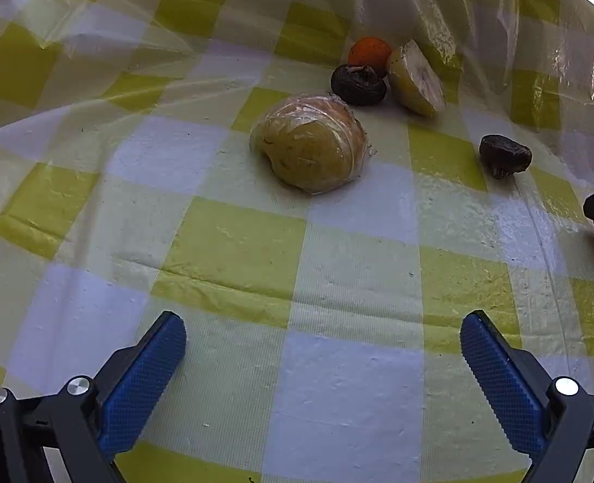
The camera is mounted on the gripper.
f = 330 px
Prompt: The cut half fruit at pixel column 416, row 86 — depth? No need to be exact. Don't use digits.
Response: twenty-one centimetres

Prompt: Between the cut half fruit at pixel column 416, row 86 and the wrapped pale fruit at pixel column 311, row 151, how far is it? No need to be exact. Don't use digits.
Response: eleven centimetres

Prompt: Let me know the depth of pixel column 409, row 140. No need to be exact. Don't use digits.
Response: twenty-one centimetres

Prompt: What's the depth of the dark fruit at pixel column 358, row 84 in this frame? No need to be exact. Don't use digits.
Response: twenty-two centimetres

Prompt: How far is the wrapped pale fruit at pixel column 311, row 151 from where the picture was taken? No need to be exact. Don't use digits.
Response: sixteen centimetres

Prompt: how far the dark fruit at pixel column 358, row 84 from pixel column 68, row 325
No need to be exact. Don't use digits.
Response: twenty-three centimetres

Prompt: Compare the depth of pixel column 430, row 416 and pixel column 519, row 261; which is closer to the camera?
Response: pixel column 430, row 416

Prompt: Which is further off, pixel column 277, row 370 or pixel column 491, row 282?
Response: pixel column 491, row 282

